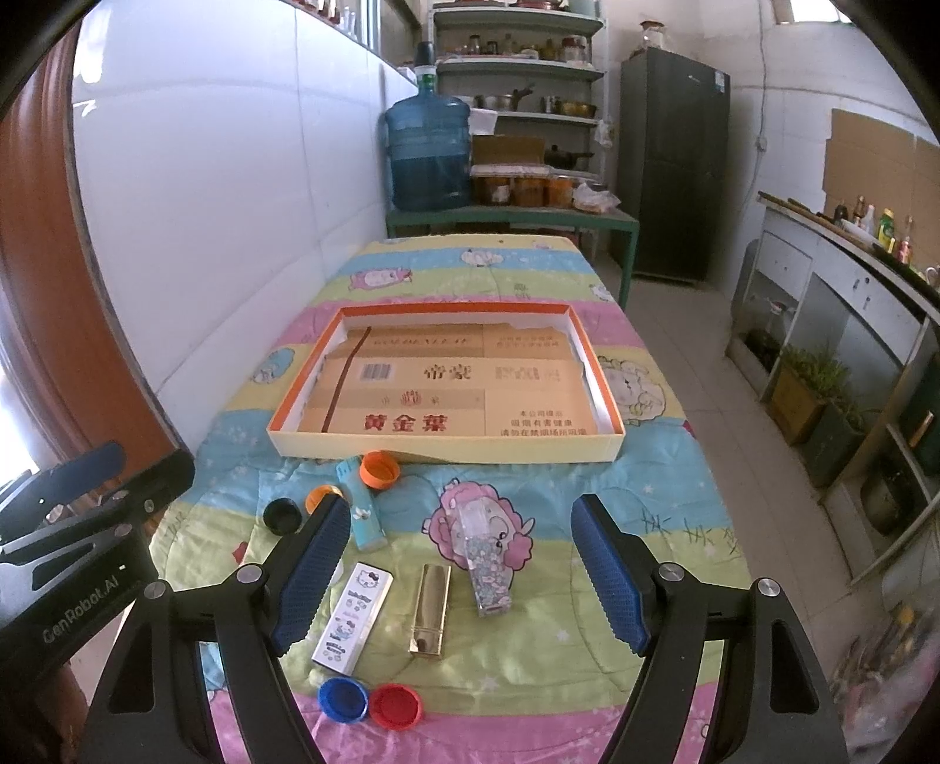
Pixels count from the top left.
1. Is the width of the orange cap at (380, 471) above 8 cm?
no
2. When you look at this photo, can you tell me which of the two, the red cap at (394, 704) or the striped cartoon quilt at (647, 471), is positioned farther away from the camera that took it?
the striped cartoon quilt
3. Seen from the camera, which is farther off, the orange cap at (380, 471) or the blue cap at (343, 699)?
the orange cap
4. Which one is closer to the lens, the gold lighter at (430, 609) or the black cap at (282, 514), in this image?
the gold lighter
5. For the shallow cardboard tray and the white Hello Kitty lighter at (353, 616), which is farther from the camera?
the shallow cardboard tray
